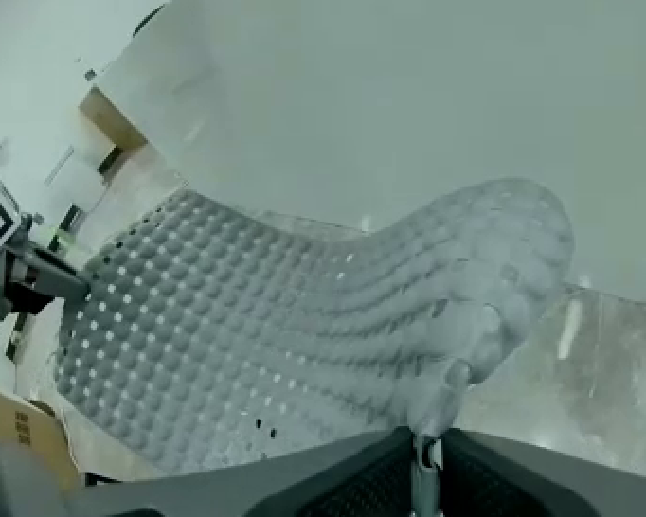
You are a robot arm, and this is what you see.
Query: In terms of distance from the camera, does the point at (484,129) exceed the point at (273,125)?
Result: No
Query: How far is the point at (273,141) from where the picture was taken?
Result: Approx. 60.5 cm
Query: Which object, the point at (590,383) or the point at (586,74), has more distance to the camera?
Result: The point at (590,383)
